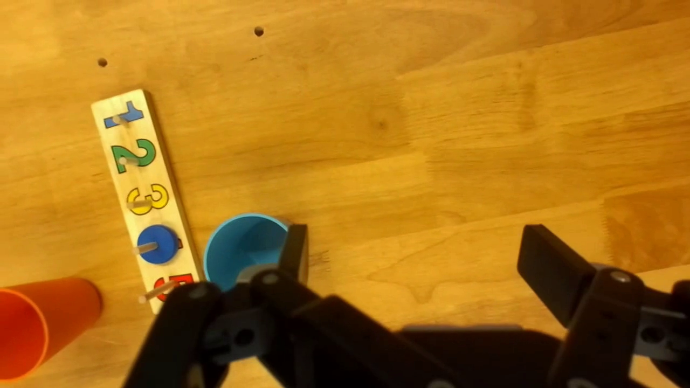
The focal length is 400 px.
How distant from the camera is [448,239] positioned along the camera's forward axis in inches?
15.11

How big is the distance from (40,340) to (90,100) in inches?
9.27

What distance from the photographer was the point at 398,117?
0.382m

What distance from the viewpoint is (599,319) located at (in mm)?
90

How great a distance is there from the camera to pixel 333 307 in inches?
3.67

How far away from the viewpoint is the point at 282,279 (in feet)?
0.371

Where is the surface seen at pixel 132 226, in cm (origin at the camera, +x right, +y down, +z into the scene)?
(-21.1, 3.0, 39.1)

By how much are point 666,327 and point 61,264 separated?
0.484 meters

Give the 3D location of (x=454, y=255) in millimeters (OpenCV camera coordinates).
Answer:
(105, 58, 384)

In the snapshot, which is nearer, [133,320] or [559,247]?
[559,247]

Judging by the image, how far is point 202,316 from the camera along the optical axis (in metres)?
0.095

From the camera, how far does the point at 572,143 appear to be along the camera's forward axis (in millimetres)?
374

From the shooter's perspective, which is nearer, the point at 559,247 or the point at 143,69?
the point at 559,247

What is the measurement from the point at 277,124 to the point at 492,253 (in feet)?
0.801

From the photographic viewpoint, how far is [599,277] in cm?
11.6

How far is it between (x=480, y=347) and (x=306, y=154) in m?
0.316

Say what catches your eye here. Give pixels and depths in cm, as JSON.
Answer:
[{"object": "blue cup", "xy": [243, 247], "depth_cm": 37.9}, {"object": "blue disc", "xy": [161, 242], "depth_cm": 38.2}, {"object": "orange cup", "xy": [67, 318], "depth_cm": 34.2}]
